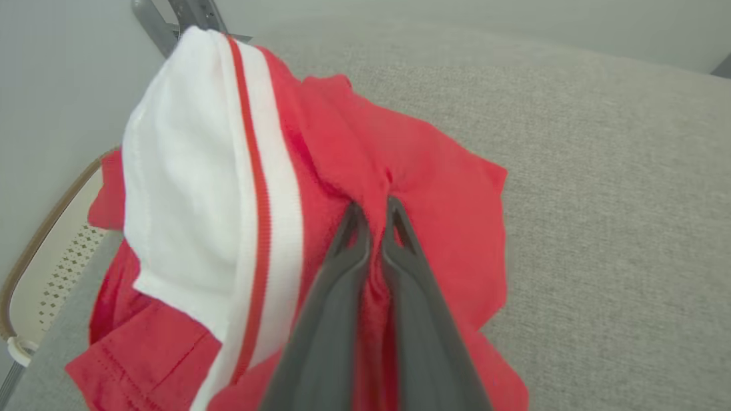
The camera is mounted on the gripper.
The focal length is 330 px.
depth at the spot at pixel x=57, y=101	42.5 cm
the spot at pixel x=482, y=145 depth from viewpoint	21.2 cm
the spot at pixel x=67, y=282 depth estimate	45.2 cm
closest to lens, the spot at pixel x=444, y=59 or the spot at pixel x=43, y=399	the spot at pixel x=43, y=399
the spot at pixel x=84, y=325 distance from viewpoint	18.8 cm
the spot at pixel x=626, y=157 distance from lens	20.5 cm
